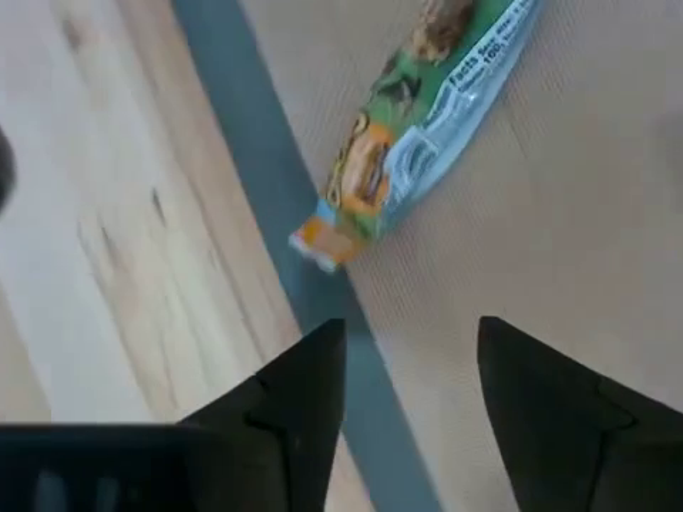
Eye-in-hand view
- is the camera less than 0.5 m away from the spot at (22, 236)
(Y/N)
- Y.
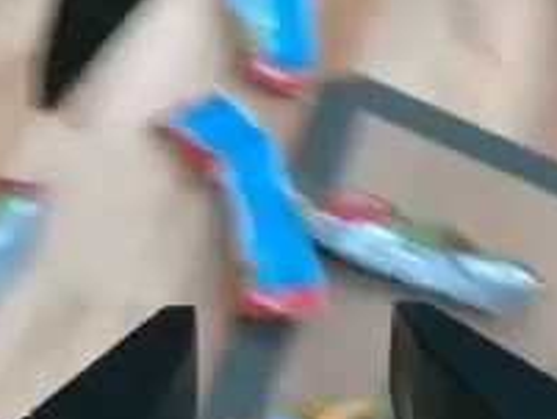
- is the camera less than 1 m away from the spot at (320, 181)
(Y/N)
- Y.
